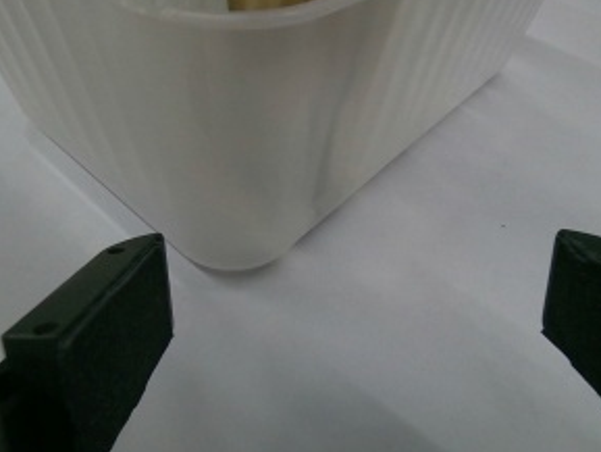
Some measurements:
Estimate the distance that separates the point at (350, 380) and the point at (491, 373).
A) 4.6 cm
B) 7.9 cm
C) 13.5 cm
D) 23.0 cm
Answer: A) 4.6 cm
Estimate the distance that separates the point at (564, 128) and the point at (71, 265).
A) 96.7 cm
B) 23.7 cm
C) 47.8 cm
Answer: B) 23.7 cm
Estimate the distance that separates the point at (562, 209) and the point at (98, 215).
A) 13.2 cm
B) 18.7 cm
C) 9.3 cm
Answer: B) 18.7 cm
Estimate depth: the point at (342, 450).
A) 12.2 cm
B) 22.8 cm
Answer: A) 12.2 cm
